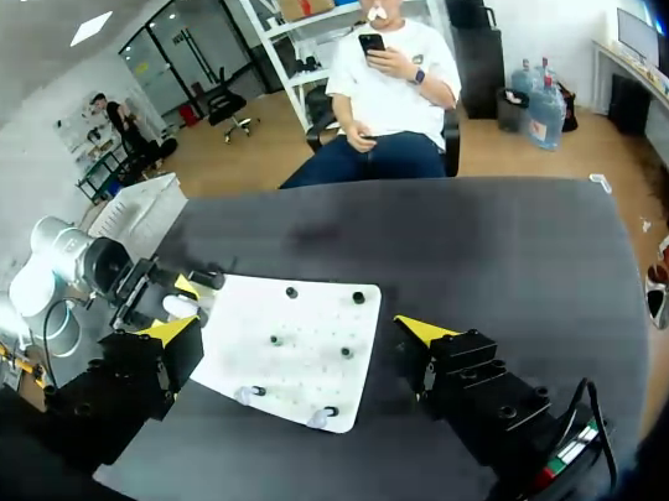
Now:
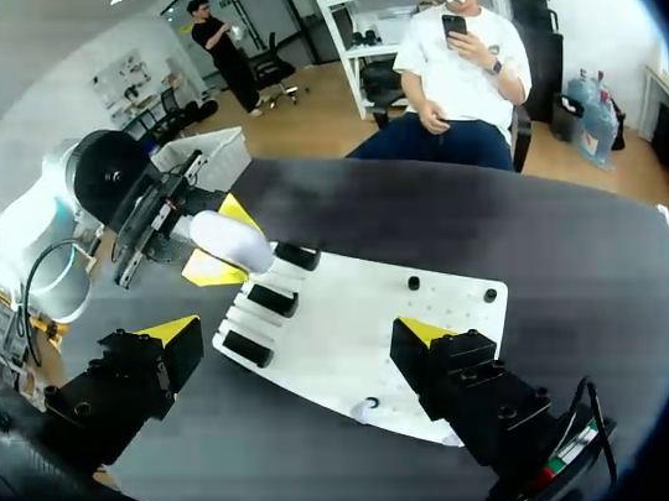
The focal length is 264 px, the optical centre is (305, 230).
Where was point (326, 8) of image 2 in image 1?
[266, 39]
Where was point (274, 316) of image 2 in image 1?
hidden
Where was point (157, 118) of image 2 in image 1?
[120, 159]
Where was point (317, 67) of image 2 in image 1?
[269, 96]
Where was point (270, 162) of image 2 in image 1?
[204, 201]
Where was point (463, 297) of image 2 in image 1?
[338, 300]
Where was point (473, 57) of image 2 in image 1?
[395, 71]
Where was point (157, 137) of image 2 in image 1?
[121, 179]
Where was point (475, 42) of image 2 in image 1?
[395, 56]
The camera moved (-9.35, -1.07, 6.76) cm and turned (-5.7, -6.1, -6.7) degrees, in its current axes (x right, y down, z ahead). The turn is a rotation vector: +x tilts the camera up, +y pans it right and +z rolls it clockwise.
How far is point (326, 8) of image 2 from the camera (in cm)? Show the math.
Same point in image 1: (266, 39)
Lens distortion: too large to triangulate
Estimated depth ≈ 126.9 cm
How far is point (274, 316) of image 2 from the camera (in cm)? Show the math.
Same point in image 1: hidden, so can't triangulate
Estimated depth ≈ 28.1 cm
